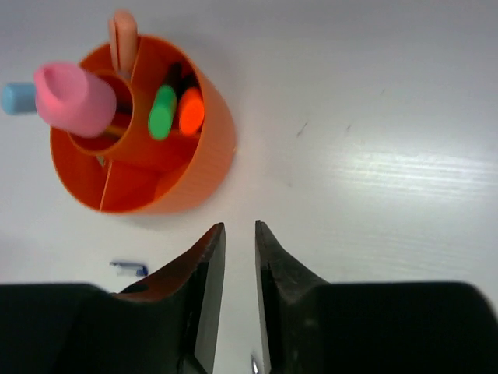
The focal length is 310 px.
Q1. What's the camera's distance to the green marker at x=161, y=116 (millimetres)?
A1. I'd say 214 mm.

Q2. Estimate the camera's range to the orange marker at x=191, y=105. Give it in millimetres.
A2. The depth is 232 mm.

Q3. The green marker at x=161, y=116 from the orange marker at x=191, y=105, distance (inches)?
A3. Around 1.1 in, point to point.

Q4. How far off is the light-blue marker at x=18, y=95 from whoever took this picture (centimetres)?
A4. I'd say 21.3 cm.

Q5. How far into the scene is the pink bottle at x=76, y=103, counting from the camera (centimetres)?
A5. 19.2 cm, roughly.

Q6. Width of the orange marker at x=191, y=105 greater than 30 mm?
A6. Nope.

